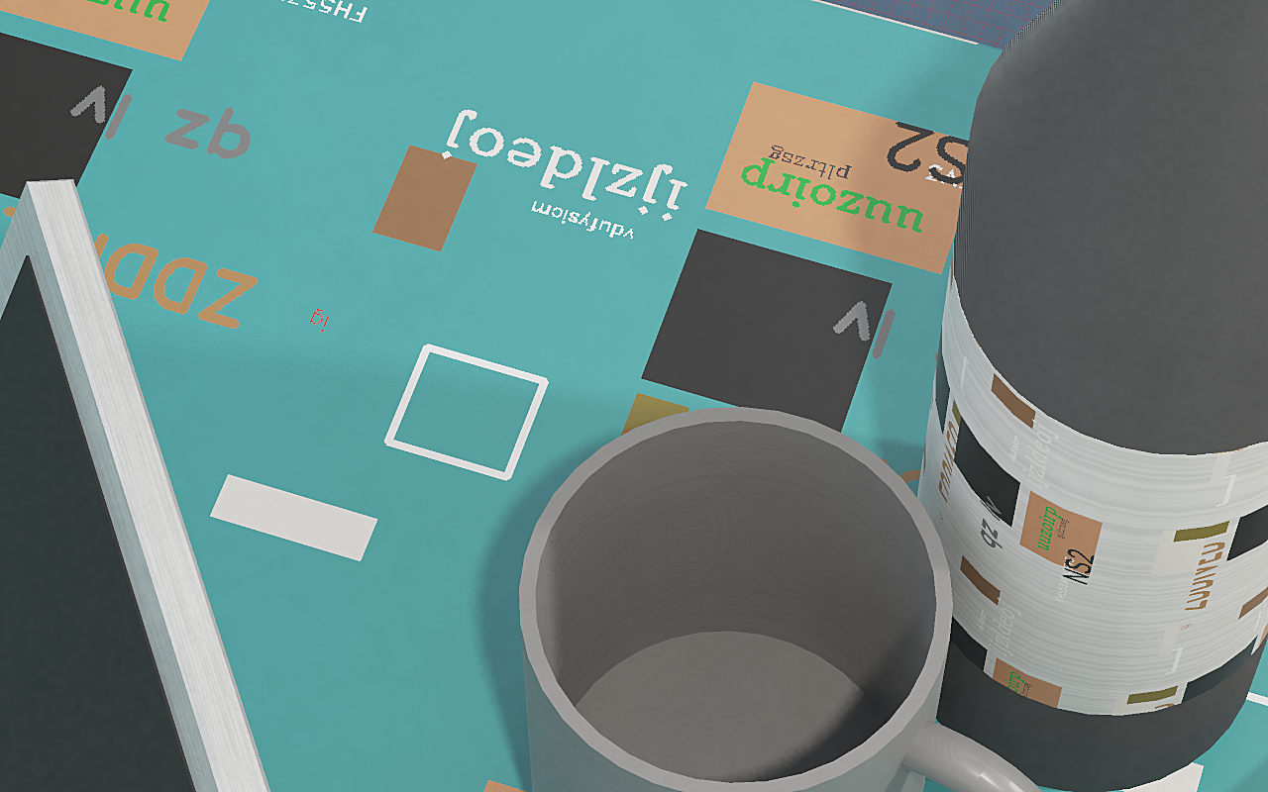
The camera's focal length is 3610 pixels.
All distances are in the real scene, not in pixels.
Between the spot at [293, 164] and the spot at [1055, 387], the distance is 26.4 centimetres.
From where the picture was taken, the spot at [293, 164] is about 82.6 centimetres away.
Of the two, the spot at [625, 576] and the spot at [1135, 447], the one nearest the camera is the spot at [1135, 447].
As the crow flies, the spot at [557, 643] to the spot at [625, 576] is 2.2 centimetres.
Of the spot at [1055, 387] and the spot at [557, 643], the one nearer the lens is the spot at [1055, 387].
The depth at the spot at [1173, 617] is 67.8 centimetres.
The spot at [1246, 646] has a depth from the camera of 71.2 centimetres.
From the spot at [1246, 646] to the spot at [1135, 447] it is 10.7 centimetres.
